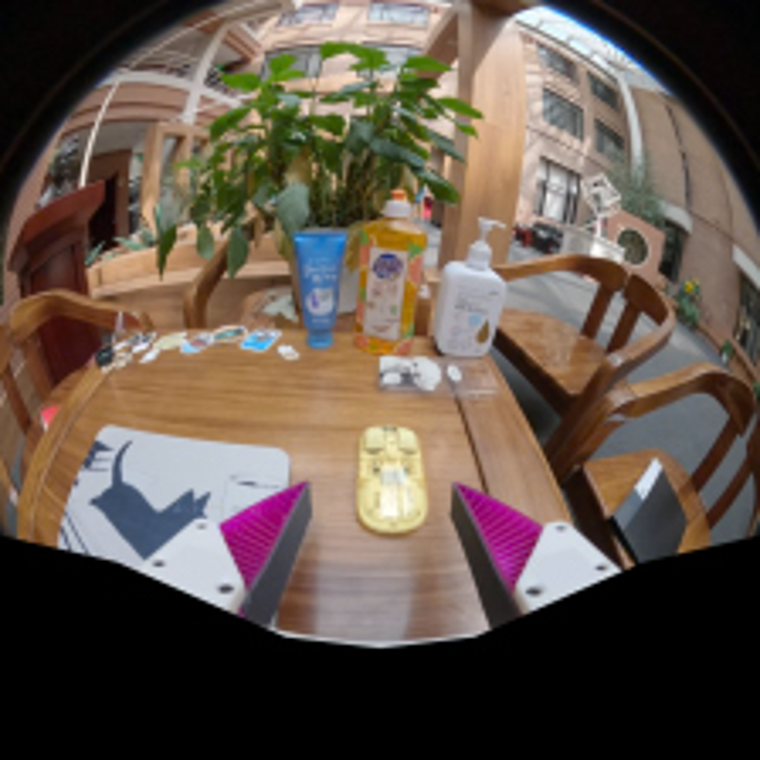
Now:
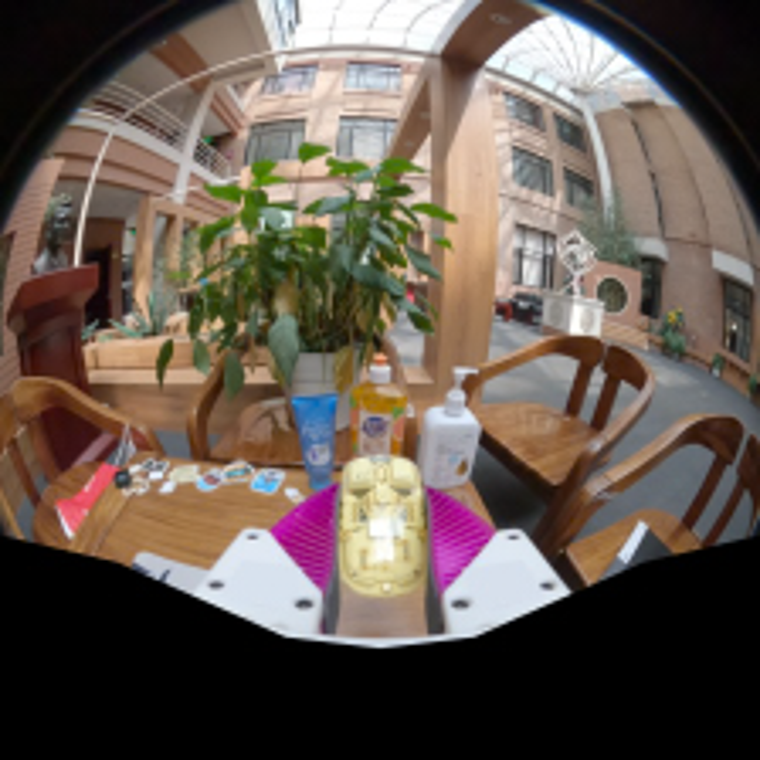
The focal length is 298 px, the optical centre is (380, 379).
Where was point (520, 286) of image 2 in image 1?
[541, 217]
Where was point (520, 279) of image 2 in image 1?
[541, 211]
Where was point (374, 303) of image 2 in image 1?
[392, 182]
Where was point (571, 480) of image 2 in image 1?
[590, 391]
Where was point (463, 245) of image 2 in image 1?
[486, 153]
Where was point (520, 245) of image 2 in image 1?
[544, 179]
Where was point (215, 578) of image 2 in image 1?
on the gripper
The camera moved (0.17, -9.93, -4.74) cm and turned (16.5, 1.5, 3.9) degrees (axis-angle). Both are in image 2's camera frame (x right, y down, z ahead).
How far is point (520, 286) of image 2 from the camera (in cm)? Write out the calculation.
In image 1: (541, 217)
Lens distortion: too large to triangulate
Estimated depth ≈ 667.6 cm
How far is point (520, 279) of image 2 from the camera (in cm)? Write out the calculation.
In image 1: (541, 211)
Lens distortion: too large to triangulate
Estimated depth ≈ 678.4 cm
